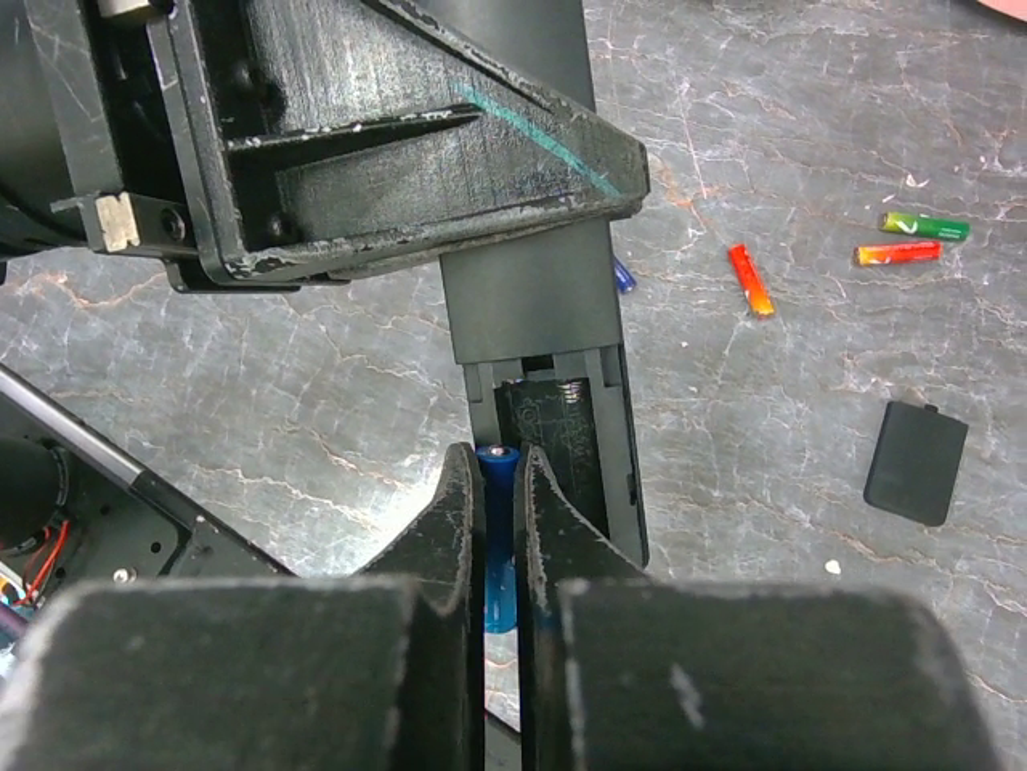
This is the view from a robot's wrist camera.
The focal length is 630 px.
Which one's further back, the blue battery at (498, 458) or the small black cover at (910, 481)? It would be the small black cover.
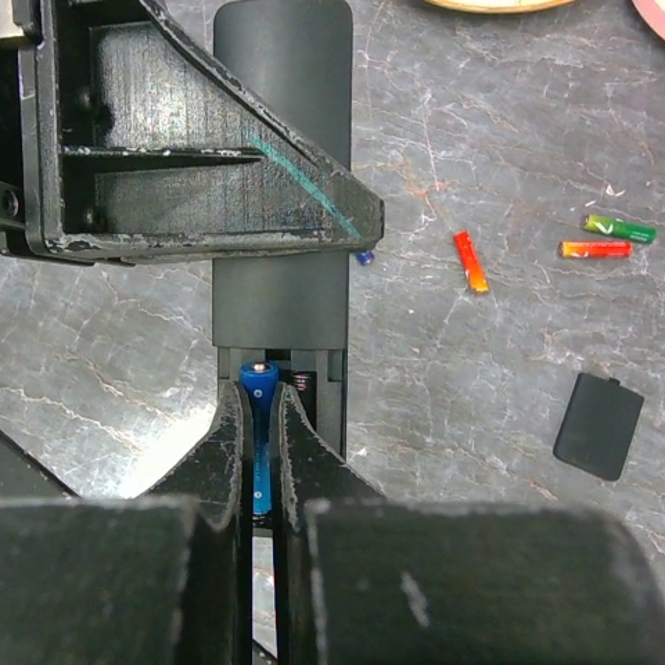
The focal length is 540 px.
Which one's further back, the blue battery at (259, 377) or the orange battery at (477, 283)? It would be the orange battery.
